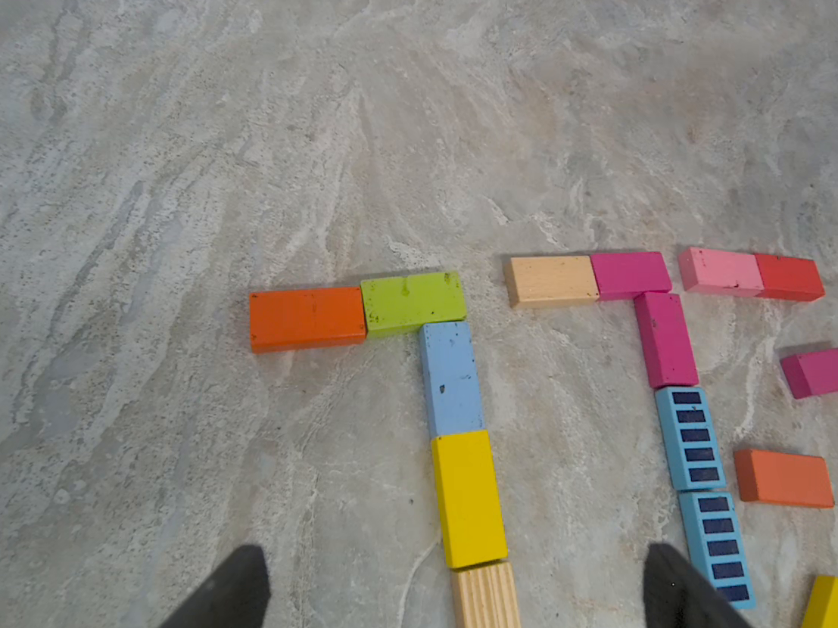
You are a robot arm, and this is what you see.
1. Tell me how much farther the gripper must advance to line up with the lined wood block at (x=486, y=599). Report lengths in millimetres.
Something like 94 millimetres.
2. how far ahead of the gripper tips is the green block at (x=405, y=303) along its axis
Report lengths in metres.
0.198 metres more.
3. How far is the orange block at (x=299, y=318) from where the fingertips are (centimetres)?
It measures 20.6 centimetres.
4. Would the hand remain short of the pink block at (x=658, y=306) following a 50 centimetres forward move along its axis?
no
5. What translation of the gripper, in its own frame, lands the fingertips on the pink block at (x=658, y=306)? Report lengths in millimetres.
Measured from the fingertips in gripper coordinates, the pink block at (x=658, y=306) lies 137 millimetres to the right, 87 millimetres down and 239 millimetres forward.
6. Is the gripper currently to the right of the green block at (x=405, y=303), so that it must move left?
yes
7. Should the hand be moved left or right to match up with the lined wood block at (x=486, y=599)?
From what I can see, right.
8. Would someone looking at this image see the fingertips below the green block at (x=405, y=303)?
Yes.
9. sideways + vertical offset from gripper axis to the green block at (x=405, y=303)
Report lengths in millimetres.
Aligning the claw with the green block at (x=405, y=303) in the gripper frame takes 31 millimetres to the left and 61 millimetres down.
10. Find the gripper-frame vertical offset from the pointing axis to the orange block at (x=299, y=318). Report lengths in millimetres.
The up/down move of the end effector in its own frame that lines it up with the orange block at (x=299, y=318) is 58 millimetres down.
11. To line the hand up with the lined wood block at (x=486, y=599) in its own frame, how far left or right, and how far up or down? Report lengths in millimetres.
Move the gripper 14 millimetres to the right and 158 millimetres down.
